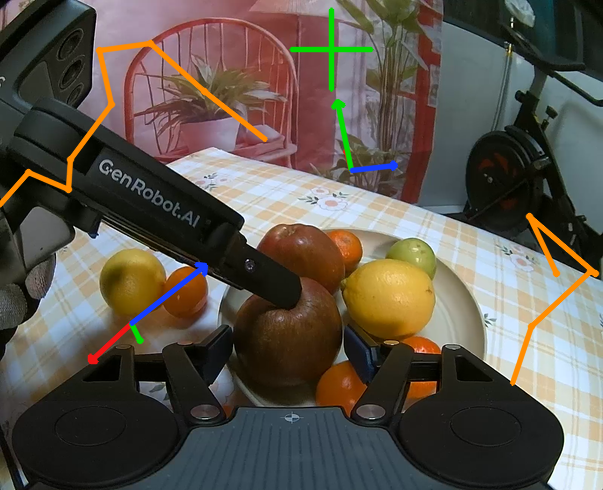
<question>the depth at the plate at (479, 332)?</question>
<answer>In camera coordinates, the plate at (479, 332) has a depth of 16.6 centimetres.</answer>
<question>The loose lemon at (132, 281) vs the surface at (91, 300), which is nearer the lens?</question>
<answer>Measured from the camera, the closer of the loose lemon at (132, 281) and the surface at (91, 300) is the loose lemon at (132, 281).</answer>
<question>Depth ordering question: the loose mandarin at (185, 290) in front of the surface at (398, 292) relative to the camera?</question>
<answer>no</answer>
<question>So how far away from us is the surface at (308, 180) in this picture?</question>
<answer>In this image, the depth of the surface at (308, 180) is roughly 42.1 centimetres.</answer>
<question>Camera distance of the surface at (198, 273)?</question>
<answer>In this image, the depth of the surface at (198, 273) is roughly 21.5 centimetres.</answer>
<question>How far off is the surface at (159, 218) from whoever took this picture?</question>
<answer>The photo places the surface at (159, 218) at a depth of 7.2 centimetres.</answer>
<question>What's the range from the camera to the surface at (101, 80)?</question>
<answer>The z-distance from the camera to the surface at (101, 80) is 40.3 centimetres.</answer>
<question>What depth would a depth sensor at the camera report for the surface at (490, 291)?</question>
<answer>The photo places the surface at (490, 291) at a depth of 22.9 centimetres.</answer>
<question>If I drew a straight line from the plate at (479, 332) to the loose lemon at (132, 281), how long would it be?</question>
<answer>The loose lemon at (132, 281) lies at a distance from the plate at (479, 332) of about 26.1 centimetres.</answer>
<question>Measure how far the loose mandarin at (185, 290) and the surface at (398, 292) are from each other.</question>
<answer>The segment joining the loose mandarin at (185, 290) and the surface at (398, 292) has a length of 15.1 centimetres.</answer>
